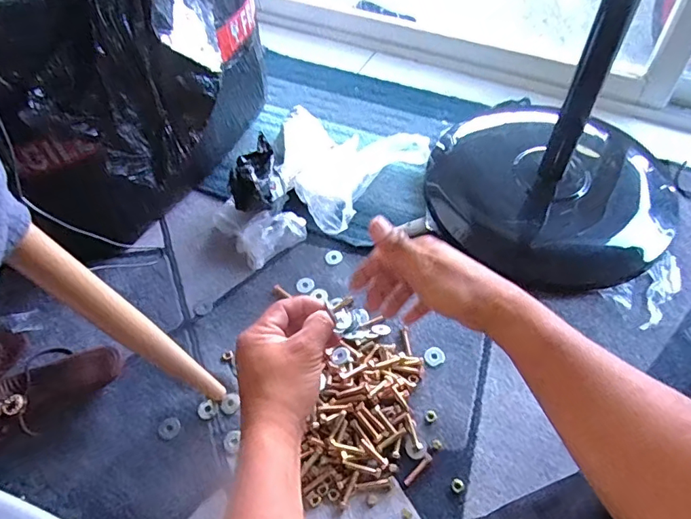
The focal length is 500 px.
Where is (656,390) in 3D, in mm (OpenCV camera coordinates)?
(218, 91, 349)

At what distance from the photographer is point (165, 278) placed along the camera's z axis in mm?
730

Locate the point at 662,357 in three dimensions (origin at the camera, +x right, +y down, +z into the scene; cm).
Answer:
(39.0, 12.1, 61.4)

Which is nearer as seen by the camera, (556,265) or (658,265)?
(658,265)

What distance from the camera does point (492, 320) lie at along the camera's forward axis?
0.412 metres

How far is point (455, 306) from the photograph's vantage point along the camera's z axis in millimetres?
425

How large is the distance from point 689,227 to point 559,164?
0.211 m

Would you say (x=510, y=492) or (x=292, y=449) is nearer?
(x=292, y=449)

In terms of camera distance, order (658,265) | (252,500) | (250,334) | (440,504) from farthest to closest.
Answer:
(658,265), (440,504), (250,334), (252,500)

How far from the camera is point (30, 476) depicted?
58.4cm

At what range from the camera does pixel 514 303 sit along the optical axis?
1.329 feet

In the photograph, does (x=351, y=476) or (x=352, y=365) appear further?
(x=352, y=365)

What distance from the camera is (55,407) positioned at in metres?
0.620

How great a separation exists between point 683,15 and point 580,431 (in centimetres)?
67.9

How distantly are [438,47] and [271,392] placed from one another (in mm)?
838

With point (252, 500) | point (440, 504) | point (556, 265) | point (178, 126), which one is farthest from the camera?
point (556, 265)

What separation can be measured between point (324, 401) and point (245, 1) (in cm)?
59.4

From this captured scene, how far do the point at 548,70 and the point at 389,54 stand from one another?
0.317 meters

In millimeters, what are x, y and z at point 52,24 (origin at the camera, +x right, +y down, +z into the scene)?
(-300, -241, 511)

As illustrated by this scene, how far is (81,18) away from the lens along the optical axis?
1.694 ft

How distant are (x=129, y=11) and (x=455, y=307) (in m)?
0.456

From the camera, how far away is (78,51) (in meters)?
0.528

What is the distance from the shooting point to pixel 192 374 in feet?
1.745
